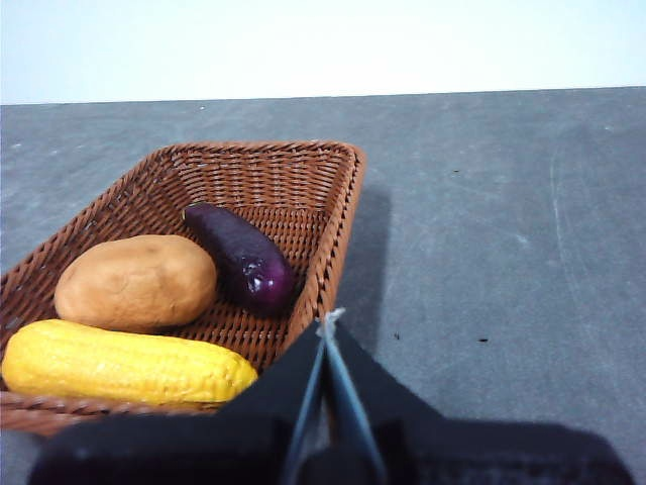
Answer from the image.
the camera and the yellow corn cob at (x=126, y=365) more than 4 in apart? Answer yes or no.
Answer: Yes
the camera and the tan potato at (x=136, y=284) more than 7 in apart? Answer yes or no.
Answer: Yes
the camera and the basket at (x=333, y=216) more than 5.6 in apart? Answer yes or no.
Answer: Yes
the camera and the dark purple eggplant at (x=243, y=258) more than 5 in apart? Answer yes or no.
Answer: Yes
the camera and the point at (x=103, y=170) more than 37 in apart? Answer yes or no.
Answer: No
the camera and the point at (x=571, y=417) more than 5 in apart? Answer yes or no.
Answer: Yes
